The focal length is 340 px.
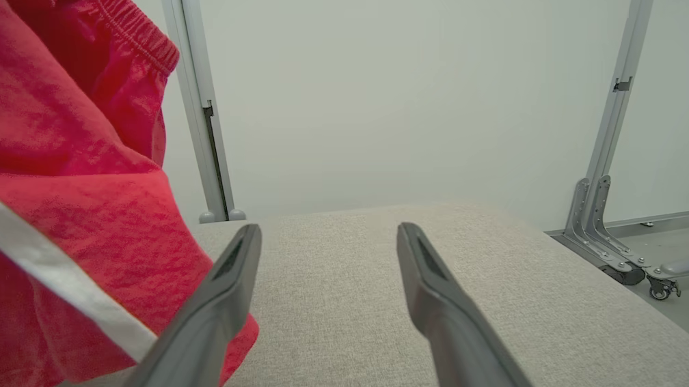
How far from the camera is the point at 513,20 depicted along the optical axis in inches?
29.74

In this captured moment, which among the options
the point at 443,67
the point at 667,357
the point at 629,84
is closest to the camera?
the point at 667,357

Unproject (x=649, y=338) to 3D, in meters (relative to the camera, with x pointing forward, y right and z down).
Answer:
(0.278, 0.250, 0.119)

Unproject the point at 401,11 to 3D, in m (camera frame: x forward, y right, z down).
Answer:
(0.713, 0.117, -0.376)

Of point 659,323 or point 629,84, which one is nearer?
point 659,323

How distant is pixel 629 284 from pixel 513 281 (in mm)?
792

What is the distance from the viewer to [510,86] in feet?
2.660

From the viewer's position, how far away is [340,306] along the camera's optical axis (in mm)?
302

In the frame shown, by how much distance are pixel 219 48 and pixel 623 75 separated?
36.93 inches

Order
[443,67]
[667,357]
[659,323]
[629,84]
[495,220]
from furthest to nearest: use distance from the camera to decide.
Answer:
[629,84] > [443,67] > [495,220] > [659,323] > [667,357]

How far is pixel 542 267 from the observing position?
0.370 meters

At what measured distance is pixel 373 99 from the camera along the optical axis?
0.771 m

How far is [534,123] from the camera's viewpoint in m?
0.857

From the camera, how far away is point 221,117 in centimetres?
73.1

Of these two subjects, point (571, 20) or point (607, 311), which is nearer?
point (607, 311)

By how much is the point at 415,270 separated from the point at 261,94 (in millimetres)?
709

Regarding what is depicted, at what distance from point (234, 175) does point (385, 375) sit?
2.100ft

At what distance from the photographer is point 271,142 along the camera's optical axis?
76.8cm

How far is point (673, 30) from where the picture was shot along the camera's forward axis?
0.818 meters

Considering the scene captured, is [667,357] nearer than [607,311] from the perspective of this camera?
Yes

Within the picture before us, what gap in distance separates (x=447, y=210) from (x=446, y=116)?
376 mm

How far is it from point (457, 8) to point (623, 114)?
52.0 cm

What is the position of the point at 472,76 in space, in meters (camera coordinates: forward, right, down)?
(0.787, 0.289, -0.264)
